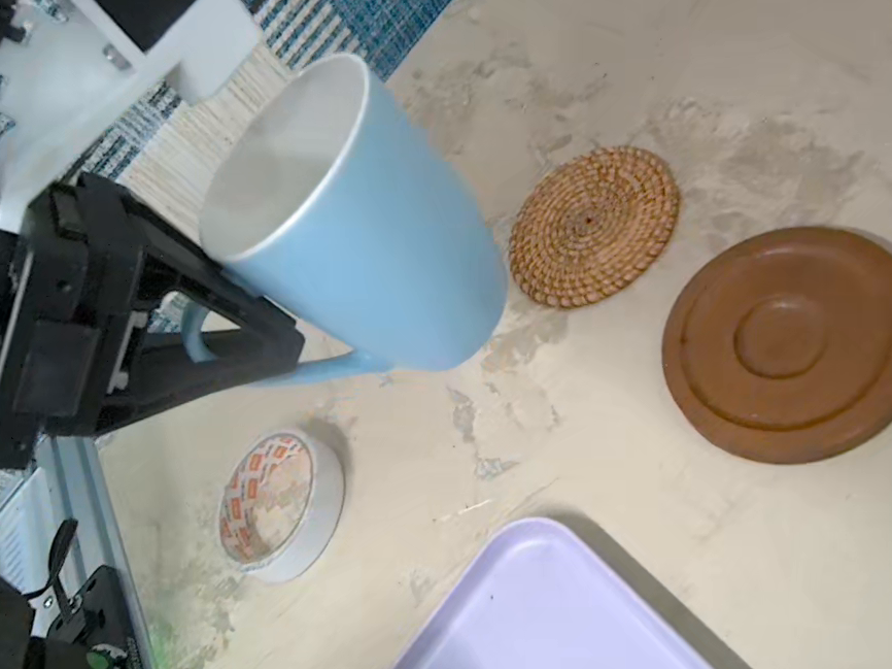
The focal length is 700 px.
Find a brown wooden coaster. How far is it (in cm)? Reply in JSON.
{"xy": [793, 348], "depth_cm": 31.9}
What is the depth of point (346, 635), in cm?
39.4
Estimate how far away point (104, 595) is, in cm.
52.0
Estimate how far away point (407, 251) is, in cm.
24.3
